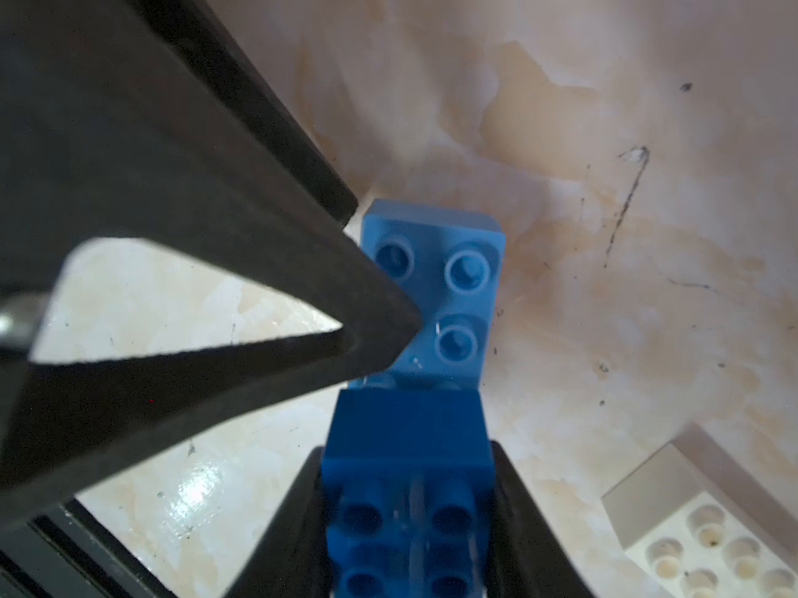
Query: What lateral correction lines the TCP up with the blue brick seen at 408,473 in centimetres? Return JSON. Use signs: + is right.
Result: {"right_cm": -0.1}
